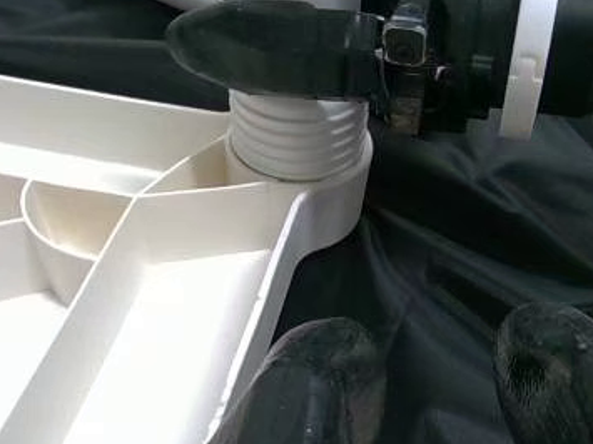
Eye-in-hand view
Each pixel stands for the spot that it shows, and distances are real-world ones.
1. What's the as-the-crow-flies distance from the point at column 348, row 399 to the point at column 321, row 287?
19 centimeters
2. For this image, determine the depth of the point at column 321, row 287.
27 centimeters
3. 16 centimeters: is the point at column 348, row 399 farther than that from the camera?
No
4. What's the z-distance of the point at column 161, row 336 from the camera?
23 centimeters
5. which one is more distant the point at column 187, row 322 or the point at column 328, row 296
The point at column 328, row 296
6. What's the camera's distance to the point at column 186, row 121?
28 centimeters
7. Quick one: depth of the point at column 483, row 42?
20 centimeters
